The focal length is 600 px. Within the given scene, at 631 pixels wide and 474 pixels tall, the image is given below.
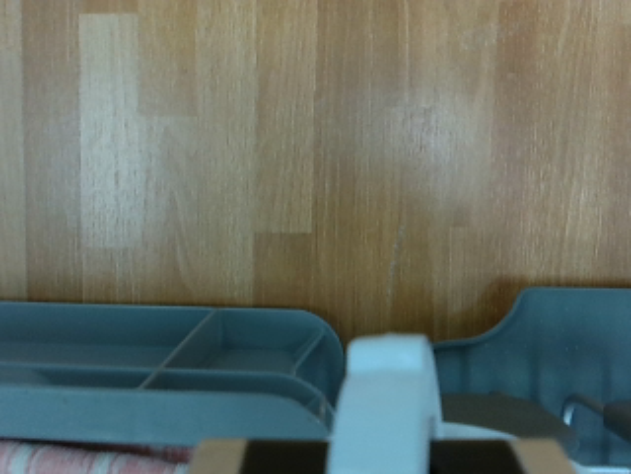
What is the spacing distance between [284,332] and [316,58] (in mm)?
125

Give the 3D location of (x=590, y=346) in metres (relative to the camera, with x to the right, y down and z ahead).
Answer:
(0.114, 0.048, 0.262)

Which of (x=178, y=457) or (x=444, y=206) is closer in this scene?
(x=178, y=457)

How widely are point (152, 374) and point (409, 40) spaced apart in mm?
182

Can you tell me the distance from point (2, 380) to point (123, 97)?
5.68 inches

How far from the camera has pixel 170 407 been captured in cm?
16.7

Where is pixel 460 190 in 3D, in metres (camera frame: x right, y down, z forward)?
(0.062, -0.021, 0.279)

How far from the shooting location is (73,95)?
279mm

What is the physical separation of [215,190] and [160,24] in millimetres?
78

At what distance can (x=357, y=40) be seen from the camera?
274 mm

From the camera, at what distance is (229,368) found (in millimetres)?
241

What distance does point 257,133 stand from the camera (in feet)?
0.914

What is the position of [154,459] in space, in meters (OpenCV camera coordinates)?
(-0.048, 0.063, 0.170)

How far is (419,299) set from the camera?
28.4 centimetres

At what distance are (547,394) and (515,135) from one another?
0.115 m

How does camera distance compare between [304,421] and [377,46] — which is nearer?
[304,421]

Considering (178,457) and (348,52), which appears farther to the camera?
(348,52)

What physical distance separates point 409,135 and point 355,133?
24 millimetres

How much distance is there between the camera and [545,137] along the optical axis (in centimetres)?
27.6

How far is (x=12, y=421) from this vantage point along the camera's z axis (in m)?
0.169

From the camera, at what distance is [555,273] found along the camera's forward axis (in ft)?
0.922
